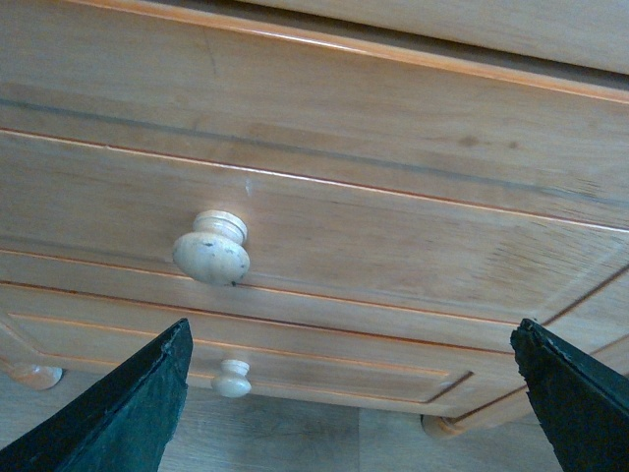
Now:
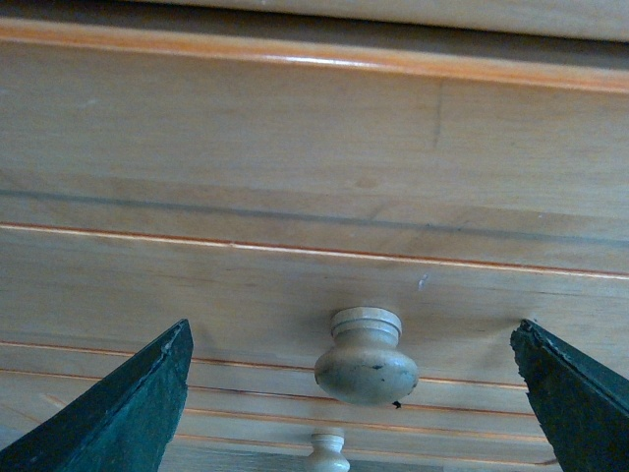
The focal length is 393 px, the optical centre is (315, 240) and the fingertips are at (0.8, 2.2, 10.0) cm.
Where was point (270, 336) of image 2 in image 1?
[155, 238]
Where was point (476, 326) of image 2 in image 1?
[302, 234]
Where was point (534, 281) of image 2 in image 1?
[324, 191]
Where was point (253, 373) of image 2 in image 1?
[152, 281]
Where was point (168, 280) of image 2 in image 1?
[66, 177]
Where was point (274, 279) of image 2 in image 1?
[144, 180]
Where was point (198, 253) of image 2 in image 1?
[83, 153]
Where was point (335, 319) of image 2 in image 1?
[195, 219]
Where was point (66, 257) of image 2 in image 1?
out of view
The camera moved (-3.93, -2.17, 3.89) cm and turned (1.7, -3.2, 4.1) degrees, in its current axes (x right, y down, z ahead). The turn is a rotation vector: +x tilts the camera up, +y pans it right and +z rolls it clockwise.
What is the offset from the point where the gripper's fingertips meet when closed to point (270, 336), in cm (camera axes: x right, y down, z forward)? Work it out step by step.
Same point in image 1: (155, 238)
Lens distortion: small
With the camera's turn undone = (155, 238) rotated by (-1.7, 3.2, -4.1) degrees = (181, 260)
Parallax in x = 181 − 270 = -89 px
Pixels from centre = 181 − 315 = -134 px
Depth = (focal length × move right − pixels from centre × move ahead) / parallax = (393 × (-3.93) − (-134) × 3.89) / (-89) = (-1544.49 − (-521.26)) / (-89) = -1023.23 / (-89) = 11.5 cm
Right of the camera = (x − centre x) × depth / focal length = (270 − 315) × 11.5 / 393 = -1.3 cm
Down from the camera = (y − centre y) × depth / focal length = (336 − 240) × 11.5 / 393 = 2.8 cm
From the fingertips = (right, down, depth) − fingertips = (-1.3, 2.8, 11.5) − (0.8, 2.2, 10.0) = (-2.1, 0.6, 1.5) cm
Is that point where the fingertips would close? maybe
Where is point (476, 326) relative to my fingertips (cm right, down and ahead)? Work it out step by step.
Same point in image 1: (302, 234)
Lens distortion: small
With the camera's turn undone = (302, 234) rotated by (-1.7, 3.2, -4.1) degrees = (324, 246)
Parallax in x = 324 − 476 = -152 px
Pixels from centre = 324 − 315 = 9 px
Depth = (focal length × move right − pixels from centre × move ahead) / parallax = (393 × (-3.93) − 9 × 3.89) / (-152) = (-1544.49 − 35.01) / (-152) = -1579.5 / (-152) = 10.4 cm
Right of the camera = (x − centre x) × depth / focal length = (476 − 315) × 10.4 / 393 = 4.3 cm
Down from the camera = (y − centre y) × depth / focal length = (326 − 240) × 10.4 / 393 = 2.3 cm
From the fingertips = (right, down, depth) − fingertips = (4.3, 2.3, 10.4) − (0.8, 2.2, 10.0) = (3.5, 0.1, 0.4) cm
Is that point where the fingertips would close? maybe
